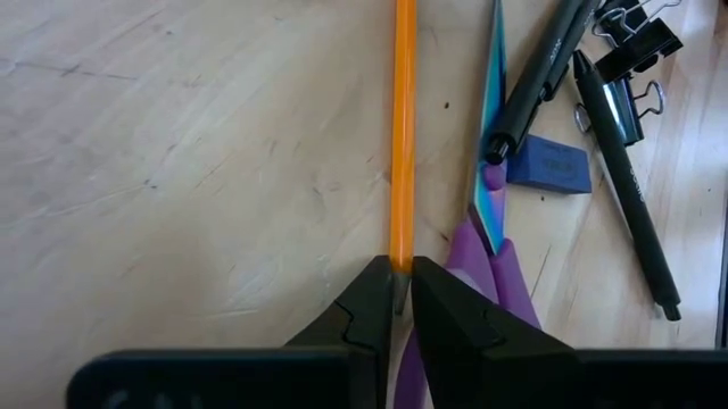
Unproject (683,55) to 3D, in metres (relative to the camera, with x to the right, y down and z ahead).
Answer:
(0.227, -0.110, 0.262)

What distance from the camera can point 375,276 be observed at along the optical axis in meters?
0.089

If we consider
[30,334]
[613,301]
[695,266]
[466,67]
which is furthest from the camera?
[695,266]

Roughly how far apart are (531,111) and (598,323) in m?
0.100

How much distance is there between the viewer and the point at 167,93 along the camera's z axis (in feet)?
0.304

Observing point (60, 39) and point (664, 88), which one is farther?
point (664, 88)

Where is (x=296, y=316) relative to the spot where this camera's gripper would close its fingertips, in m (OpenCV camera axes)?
(-0.029, 0.011, -0.010)

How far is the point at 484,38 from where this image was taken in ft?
0.513

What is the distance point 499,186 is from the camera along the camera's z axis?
0.137 meters

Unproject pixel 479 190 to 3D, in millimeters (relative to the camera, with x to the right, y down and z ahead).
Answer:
(40, -6, 133)

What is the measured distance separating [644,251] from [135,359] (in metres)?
0.222

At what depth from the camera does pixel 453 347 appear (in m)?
0.068

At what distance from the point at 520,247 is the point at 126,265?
13.3 centimetres

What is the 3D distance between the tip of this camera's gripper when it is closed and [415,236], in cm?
1.8

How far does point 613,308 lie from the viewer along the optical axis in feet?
0.566

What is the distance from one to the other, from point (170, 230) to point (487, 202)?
10.3 centimetres

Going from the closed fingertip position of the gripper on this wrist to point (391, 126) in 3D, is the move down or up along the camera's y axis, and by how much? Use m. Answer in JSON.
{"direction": "up", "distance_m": 0.047}

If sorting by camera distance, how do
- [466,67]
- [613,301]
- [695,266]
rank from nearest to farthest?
[466,67] → [613,301] → [695,266]

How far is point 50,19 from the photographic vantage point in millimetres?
83

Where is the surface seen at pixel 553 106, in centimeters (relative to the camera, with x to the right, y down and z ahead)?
(8.8, -4.8, 17.4)

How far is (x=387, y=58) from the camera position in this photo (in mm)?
129

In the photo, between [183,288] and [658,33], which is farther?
[658,33]

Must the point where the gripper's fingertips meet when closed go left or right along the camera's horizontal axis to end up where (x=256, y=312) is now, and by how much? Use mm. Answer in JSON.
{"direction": "left", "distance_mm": 39}

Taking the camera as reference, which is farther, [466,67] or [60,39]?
[466,67]

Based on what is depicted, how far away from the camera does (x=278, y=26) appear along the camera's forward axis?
111 mm

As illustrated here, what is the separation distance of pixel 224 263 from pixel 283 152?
0.113 feet
